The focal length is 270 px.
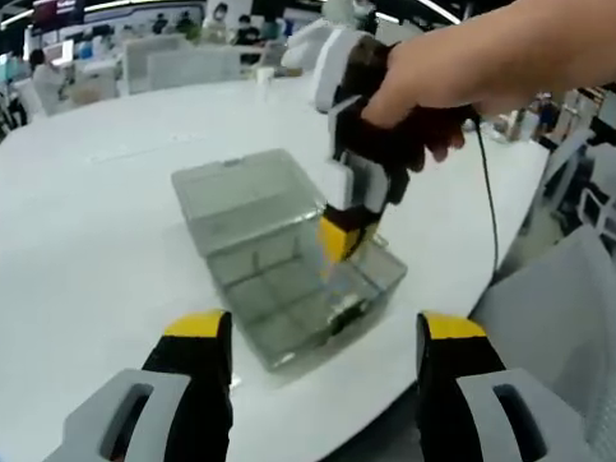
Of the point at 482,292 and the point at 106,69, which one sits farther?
the point at 106,69

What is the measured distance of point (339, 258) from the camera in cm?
22.5

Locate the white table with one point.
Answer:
(54, 235)

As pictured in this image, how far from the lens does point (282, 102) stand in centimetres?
82.7

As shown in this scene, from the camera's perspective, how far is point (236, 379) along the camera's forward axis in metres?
0.201

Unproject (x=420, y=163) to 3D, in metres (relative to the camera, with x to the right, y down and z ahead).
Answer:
(0.089, -0.052, 0.198)

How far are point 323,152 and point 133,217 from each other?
0.390 meters

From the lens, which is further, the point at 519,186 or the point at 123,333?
the point at 519,186

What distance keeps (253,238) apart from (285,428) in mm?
189

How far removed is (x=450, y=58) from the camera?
10.3cm

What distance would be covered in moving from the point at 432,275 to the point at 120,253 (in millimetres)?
393

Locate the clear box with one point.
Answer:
[282, 253]

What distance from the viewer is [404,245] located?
1.168ft

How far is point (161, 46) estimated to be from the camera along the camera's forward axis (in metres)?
1.193

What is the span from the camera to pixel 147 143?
1.644 feet

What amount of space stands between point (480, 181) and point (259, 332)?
0.596m

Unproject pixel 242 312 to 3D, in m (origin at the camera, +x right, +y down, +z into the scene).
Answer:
(-0.063, 0.080, 0.253)

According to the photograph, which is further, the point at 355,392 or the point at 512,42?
the point at 355,392

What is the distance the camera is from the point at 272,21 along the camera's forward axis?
281.6 cm
